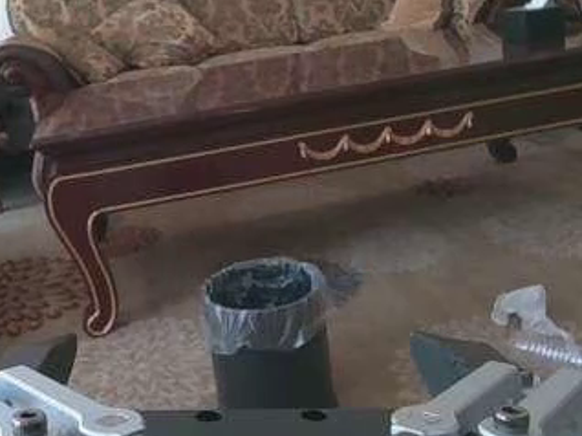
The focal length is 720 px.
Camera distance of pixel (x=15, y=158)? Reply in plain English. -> From the viewpoint of this photo, pixel (x=15, y=158) is 11.1 ft away.
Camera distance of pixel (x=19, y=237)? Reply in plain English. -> From the viewpoint of this photo, pixel (x=19, y=237) is 8.2 ft away.
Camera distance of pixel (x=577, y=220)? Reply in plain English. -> From the viewpoint of this photo, pixel (x=577, y=220) is 7.0 ft away.
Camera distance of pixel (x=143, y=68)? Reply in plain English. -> From the viewpoint of this photo, pixel (x=143, y=68) is 9.8 ft away.
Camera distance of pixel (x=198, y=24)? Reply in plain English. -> From the viewpoint of this photo, pixel (x=198, y=24) is 10.4 ft away.
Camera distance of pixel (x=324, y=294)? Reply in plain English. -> From the viewpoint of this photo, pixel (x=324, y=294) is 4.2 ft away.
